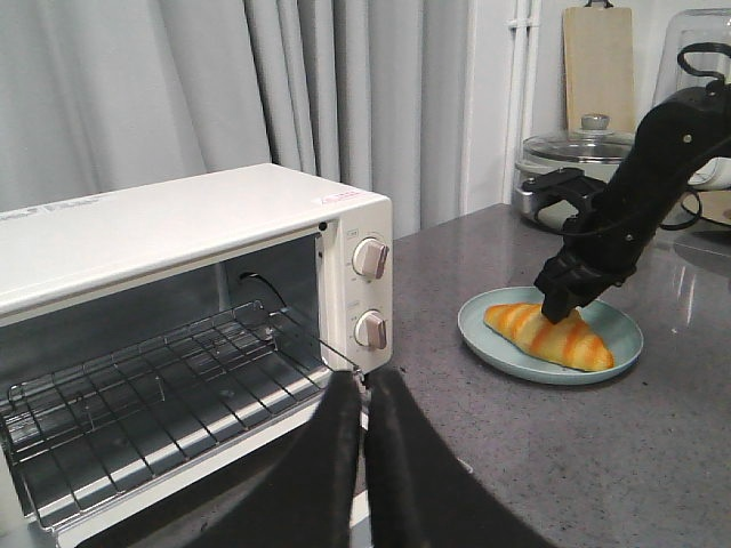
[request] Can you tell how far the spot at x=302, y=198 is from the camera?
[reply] ~0.509 m.
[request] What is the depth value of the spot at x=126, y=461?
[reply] ~0.430 m.
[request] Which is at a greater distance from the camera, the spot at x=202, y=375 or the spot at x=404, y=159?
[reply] The spot at x=404, y=159.
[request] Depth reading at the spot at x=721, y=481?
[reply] ~0.458 m.
